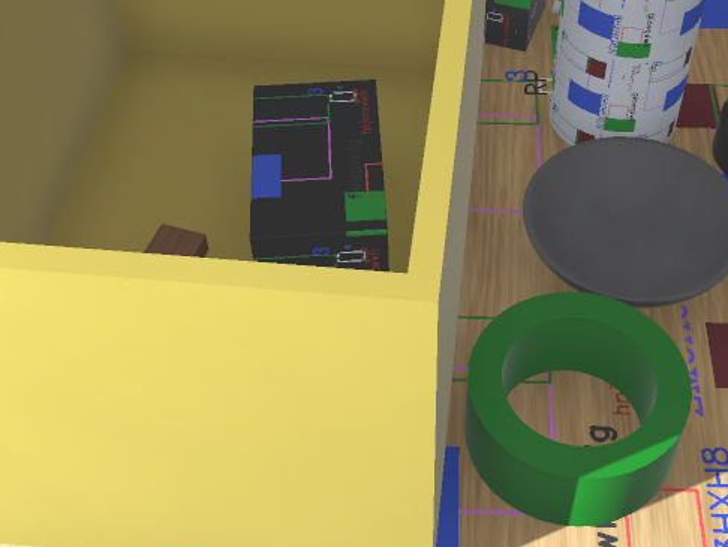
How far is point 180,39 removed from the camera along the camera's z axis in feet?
2.549

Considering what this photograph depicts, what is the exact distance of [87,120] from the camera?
0.727 meters

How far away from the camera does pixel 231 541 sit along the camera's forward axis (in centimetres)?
52.5

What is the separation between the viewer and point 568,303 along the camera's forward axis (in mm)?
579

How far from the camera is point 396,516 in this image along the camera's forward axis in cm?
48.5

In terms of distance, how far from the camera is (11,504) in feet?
1.717

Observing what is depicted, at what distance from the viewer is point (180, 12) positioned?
0.758 metres

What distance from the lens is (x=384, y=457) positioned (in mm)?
448

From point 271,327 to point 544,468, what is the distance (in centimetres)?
18.8

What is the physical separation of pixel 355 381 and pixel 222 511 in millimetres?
130

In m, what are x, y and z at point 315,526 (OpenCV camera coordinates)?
(-0.022, 0.113, 0.502)

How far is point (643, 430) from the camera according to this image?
0.529 meters

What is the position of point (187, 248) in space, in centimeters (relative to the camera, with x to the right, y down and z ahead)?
(-10.2, -1.5, 65.4)

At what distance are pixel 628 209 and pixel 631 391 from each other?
13.7 centimetres

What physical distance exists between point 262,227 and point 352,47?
21.7cm

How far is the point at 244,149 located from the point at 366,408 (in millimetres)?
339

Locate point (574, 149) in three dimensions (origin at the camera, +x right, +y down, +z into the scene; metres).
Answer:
(0.127, -0.075, 0.673)
